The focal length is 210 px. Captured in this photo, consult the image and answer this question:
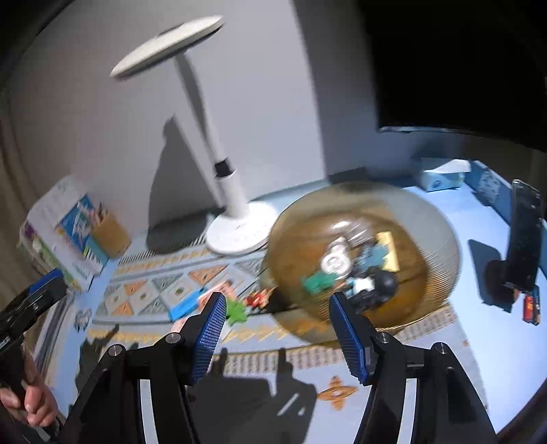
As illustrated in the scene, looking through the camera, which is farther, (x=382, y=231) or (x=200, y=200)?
(x=200, y=200)

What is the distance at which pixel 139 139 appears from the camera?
371 mm

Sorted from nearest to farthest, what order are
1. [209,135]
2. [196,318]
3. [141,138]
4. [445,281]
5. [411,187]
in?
[196,318] → [445,281] → [209,135] → [141,138] → [411,187]

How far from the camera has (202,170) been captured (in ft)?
1.458

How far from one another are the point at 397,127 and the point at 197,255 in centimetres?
45.9

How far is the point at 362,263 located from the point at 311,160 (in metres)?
0.268

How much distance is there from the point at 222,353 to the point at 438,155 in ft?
2.172

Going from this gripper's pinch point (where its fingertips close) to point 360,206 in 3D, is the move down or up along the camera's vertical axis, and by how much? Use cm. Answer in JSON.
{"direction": "up", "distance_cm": 10.2}

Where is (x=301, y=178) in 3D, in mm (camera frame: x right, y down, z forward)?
(58, -147, 472)

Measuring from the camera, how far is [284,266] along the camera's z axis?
0.286 meters

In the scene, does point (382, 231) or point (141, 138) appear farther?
point (141, 138)

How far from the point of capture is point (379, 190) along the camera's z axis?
0.331 m

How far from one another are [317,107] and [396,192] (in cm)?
23.2

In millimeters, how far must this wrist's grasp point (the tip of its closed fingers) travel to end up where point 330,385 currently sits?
152

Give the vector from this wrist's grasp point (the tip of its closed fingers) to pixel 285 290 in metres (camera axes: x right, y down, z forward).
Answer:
(0.010, 0.018, 0.105)

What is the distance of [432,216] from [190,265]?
44.3 centimetres

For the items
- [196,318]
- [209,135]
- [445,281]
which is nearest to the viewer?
[196,318]

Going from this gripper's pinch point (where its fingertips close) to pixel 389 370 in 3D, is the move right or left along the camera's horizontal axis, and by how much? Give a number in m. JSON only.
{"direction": "right", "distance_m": 0.038}

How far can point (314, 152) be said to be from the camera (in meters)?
0.430

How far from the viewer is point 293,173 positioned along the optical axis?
0.463 meters

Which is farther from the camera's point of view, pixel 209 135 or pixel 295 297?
pixel 209 135

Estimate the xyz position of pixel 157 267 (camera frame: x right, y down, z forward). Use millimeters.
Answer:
(-267, 57, 419)

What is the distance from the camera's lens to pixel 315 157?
43.8 cm

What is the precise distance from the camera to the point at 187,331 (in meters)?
0.080

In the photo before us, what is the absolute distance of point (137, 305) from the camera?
1.133 feet

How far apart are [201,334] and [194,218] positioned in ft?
1.590

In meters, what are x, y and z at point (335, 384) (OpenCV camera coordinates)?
(0.068, 0.161, 0.191)
